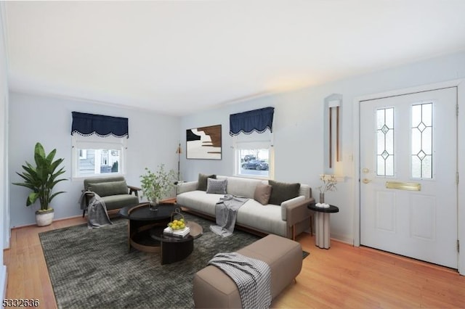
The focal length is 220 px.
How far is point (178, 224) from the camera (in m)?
2.613
